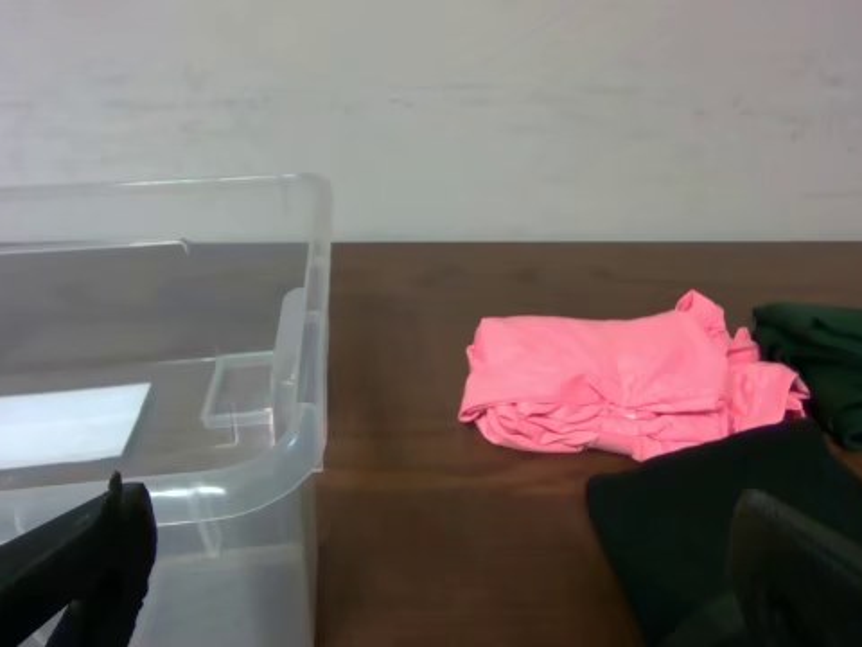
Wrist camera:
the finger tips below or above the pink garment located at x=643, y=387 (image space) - Below
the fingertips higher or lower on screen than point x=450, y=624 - Higher
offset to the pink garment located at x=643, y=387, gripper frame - Right: 120 mm, down: 109 mm and forward: 229 mm
